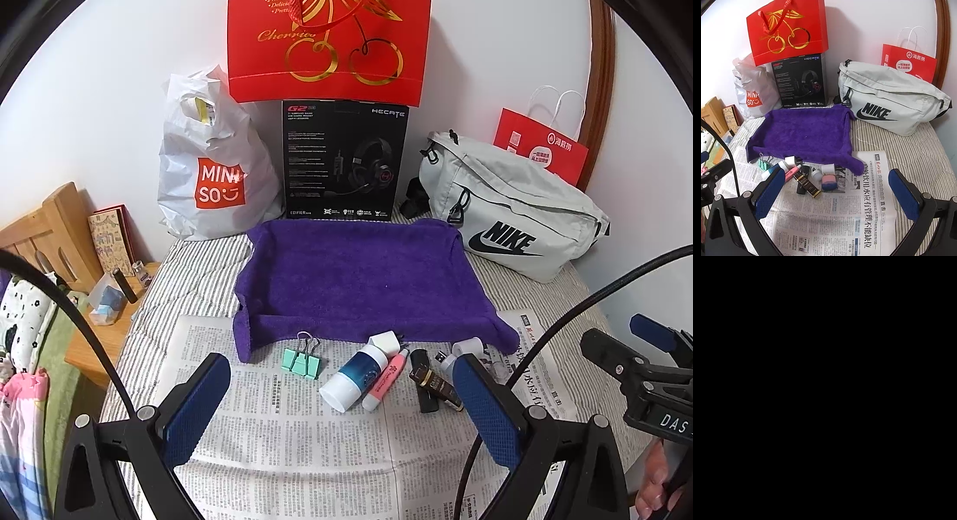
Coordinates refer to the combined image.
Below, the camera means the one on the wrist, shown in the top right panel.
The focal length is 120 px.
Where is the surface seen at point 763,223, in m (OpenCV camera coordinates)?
(-0.166, 0.226, 0.192)

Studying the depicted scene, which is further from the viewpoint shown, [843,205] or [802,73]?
[802,73]

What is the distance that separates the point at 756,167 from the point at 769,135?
0.442ft

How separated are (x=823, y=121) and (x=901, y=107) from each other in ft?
0.898

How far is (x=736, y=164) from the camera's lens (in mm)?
334

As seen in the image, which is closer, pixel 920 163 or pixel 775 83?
pixel 920 163

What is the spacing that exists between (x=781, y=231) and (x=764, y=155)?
0.243 meters

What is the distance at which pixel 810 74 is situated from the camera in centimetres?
43.4

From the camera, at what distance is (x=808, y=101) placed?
520 mm

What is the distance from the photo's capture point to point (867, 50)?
1.393 ft

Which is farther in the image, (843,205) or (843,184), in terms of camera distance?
(843,184)

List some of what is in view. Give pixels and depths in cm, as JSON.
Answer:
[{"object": "white cap", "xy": [816, 174], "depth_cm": 27.9}, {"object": "white cylinder", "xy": [828, 168], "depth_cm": 28.2}]

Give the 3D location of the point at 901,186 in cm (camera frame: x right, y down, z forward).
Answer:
(5.6, 4.6, 7.4)

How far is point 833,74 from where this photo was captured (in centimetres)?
51.8

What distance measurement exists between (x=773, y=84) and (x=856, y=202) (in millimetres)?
536

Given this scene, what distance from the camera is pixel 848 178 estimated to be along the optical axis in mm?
280

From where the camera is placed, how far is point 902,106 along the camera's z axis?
31.1cm

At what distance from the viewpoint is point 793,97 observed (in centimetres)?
50.9
